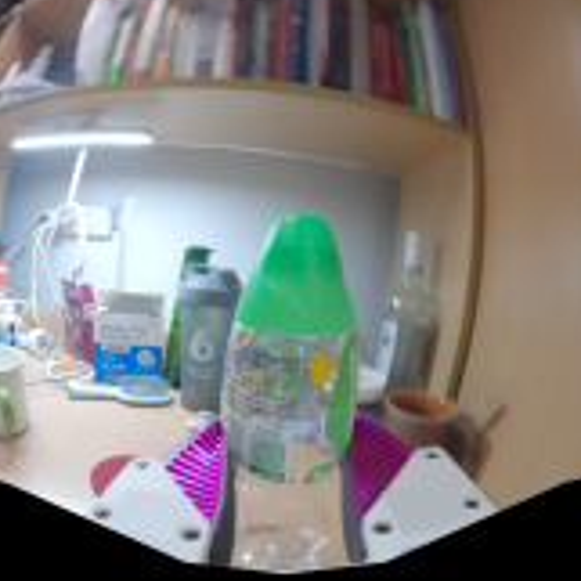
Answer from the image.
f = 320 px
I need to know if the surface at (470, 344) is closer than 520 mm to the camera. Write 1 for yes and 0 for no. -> 1
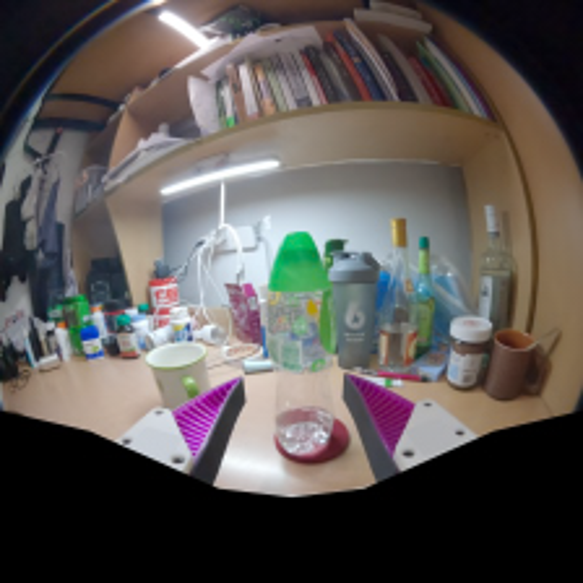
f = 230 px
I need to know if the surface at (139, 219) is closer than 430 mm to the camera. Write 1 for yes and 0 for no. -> 0
